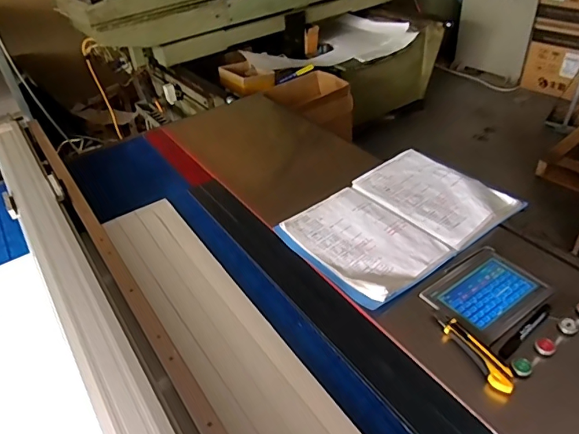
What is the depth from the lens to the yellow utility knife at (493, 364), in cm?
71.2
